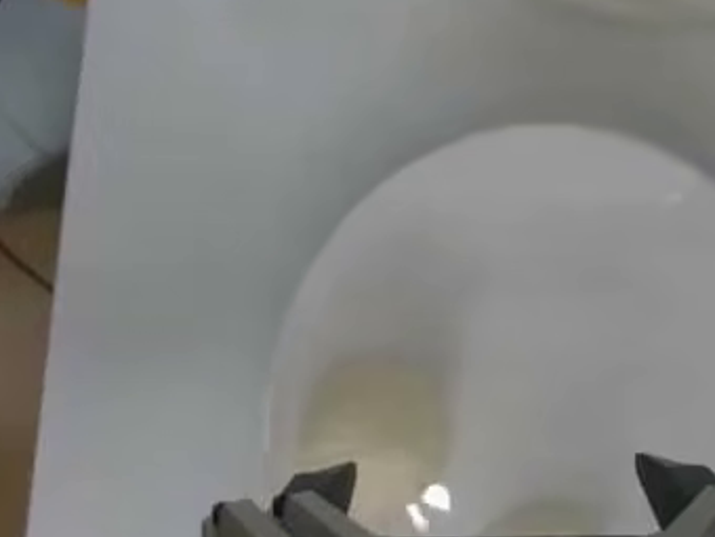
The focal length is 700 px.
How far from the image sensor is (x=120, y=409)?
1.226ft

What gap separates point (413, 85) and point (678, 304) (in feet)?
0.651

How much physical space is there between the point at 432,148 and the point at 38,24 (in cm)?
69.0

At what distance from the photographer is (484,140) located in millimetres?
368

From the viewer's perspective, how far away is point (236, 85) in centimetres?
37.9

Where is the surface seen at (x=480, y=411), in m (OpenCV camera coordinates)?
(0.070, 0.081, 0.385)

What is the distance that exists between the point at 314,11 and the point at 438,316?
17.4 centimetres

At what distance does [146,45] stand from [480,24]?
17.5 cm

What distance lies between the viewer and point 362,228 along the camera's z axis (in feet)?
1.212

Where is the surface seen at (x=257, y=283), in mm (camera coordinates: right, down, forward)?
(-50, 8, 378)

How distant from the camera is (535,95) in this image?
0.391 meters

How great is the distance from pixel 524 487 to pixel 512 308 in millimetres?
104

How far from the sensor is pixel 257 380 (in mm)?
378

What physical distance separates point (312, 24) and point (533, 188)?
14.6 centimetres

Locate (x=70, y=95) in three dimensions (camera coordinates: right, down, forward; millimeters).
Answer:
(-335, -203, 906)

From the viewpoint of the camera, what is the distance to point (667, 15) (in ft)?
1.302

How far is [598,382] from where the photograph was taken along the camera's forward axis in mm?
389

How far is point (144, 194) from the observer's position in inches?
14.79
